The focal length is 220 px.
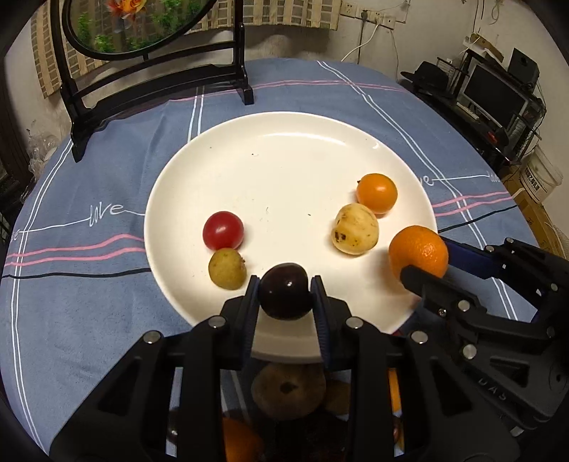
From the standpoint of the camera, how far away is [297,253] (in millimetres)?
173

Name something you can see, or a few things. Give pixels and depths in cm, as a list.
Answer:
- red cherry tomato (222, 230): 14.9 cm
- small orange fruit (376, 193): 17.3 cm
- small olive-yellow fruit (226, 268): 13.6 cm
- white plate (284, 160): 23.1 cm
- dark purple plum (284, 290): 10.5 cm
- pale spotted fruit (354, 228): 15.0 cm

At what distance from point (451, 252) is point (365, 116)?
0.269 meters

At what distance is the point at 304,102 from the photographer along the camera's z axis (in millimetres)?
320

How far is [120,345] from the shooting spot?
0.119 metres

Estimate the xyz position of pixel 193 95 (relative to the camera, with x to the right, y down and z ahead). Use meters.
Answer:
(-0.178, -0.255, 0.347)

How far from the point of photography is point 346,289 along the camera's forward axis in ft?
0.519

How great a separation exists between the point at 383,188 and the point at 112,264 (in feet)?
0.838

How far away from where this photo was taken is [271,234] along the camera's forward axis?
18.1 cm

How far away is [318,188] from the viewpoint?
212 mm

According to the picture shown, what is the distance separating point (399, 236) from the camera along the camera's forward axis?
0.130 meters

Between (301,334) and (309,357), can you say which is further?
(301,334)

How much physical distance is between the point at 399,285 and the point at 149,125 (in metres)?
0.392

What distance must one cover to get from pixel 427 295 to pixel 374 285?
0.211 feet

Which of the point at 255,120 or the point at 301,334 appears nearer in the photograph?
the point at 301,334

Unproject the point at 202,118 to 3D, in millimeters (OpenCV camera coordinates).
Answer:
(-127, -167, 296)

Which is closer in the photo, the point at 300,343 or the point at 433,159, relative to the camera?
the point at 300,343

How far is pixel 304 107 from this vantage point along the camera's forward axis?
31.2cm
